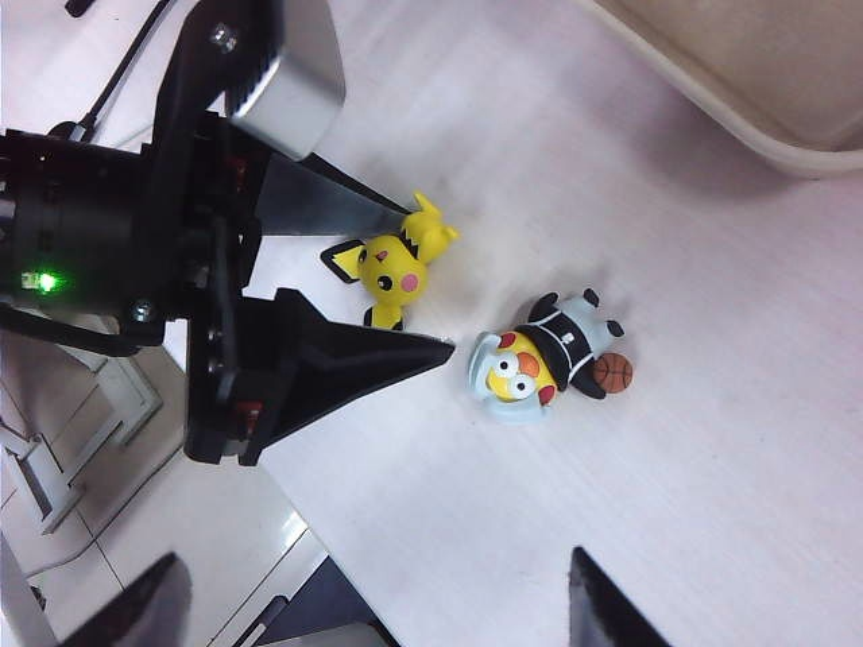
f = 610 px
Sweeping your eyes across this photo in one direction, from which side, left or right, should you start so that the yellow-and-black doll seen at (x=394, y=264) is seen before the pale blue doll seen at (x=546, y=356)?
left
If the pale blue doll seen at (x=546, y=356) were nudged slightly to the right from the camera's view, would the pale blue doll seen at (x=546, y=356) and the yellow-and-black doll seen at (x=394, y=264) end up further apart or closer together?
further apart
